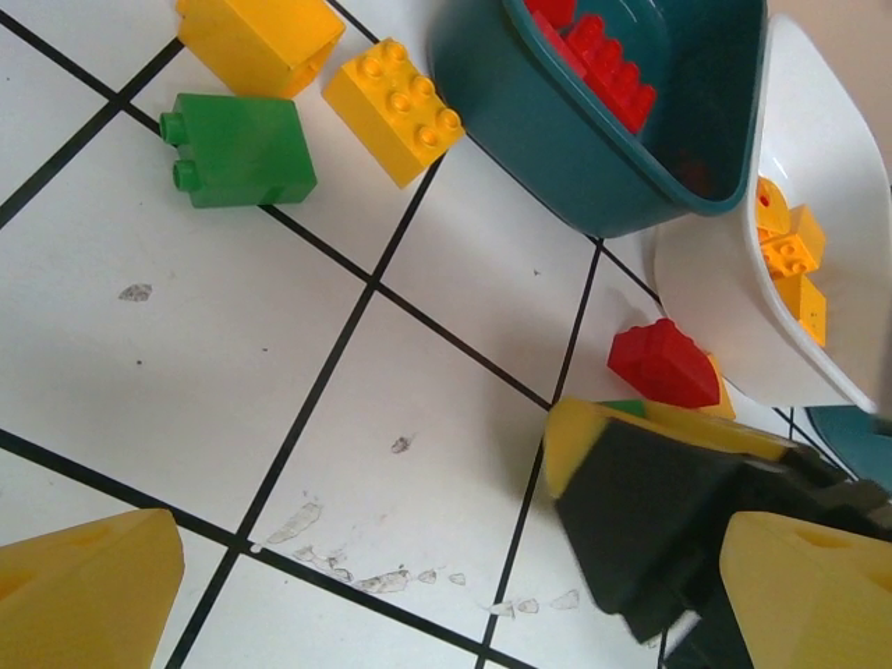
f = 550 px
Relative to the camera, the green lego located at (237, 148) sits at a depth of 174 mm.
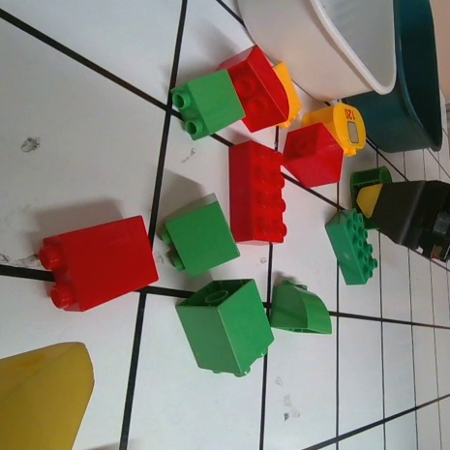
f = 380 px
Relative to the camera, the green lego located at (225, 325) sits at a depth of 185 mm.
